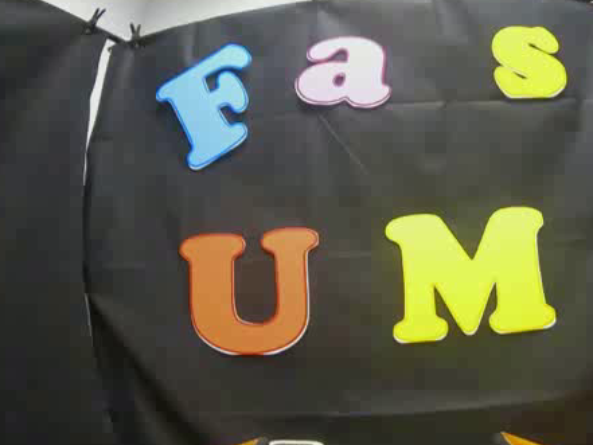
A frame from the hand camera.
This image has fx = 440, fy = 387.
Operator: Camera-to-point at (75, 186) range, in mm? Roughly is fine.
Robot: around 911 mm
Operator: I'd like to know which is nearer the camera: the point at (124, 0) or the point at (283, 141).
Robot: the point at (283, 141)
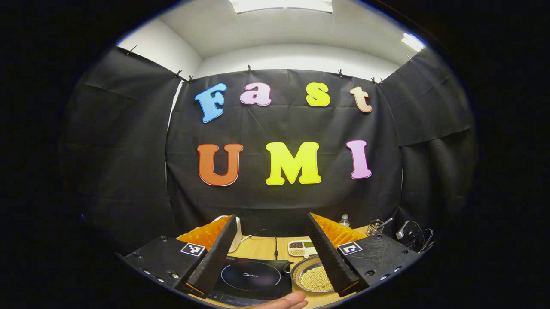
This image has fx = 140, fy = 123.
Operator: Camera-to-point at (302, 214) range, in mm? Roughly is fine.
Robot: around 759 mm
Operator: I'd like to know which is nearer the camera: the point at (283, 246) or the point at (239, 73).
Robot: the point at (283, 246)
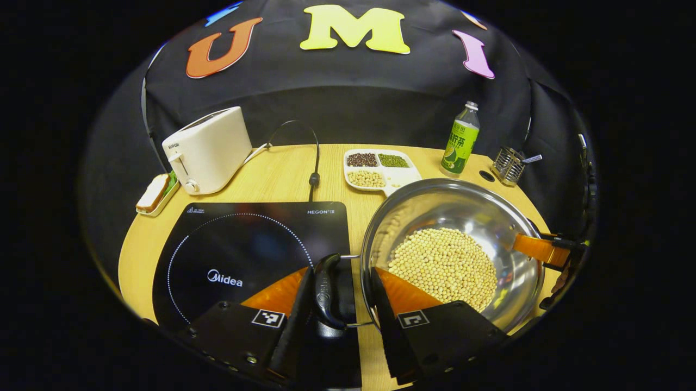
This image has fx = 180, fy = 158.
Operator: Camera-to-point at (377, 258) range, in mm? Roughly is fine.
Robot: around 173 mm
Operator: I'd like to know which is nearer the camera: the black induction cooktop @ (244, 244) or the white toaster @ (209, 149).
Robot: the black induction cooktop
